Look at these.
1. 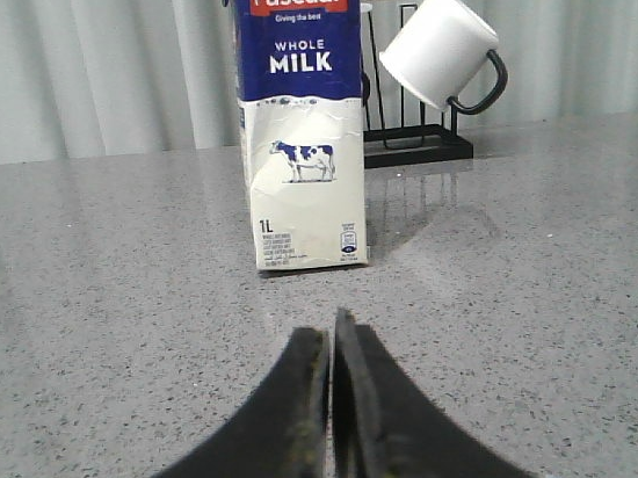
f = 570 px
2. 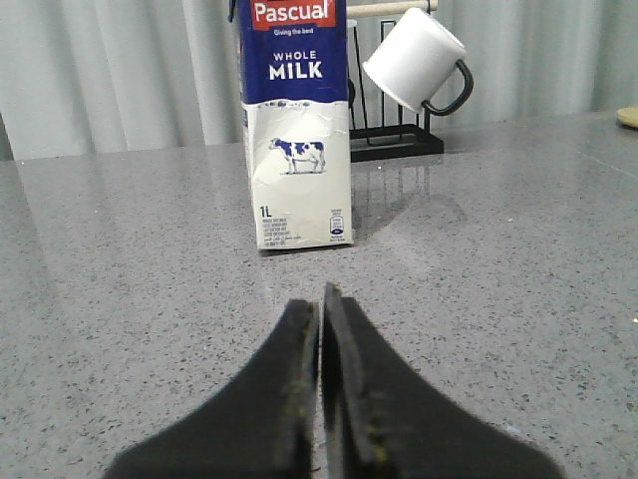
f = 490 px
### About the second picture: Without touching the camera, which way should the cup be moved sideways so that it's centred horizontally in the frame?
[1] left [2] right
1

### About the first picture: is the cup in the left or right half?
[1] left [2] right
2

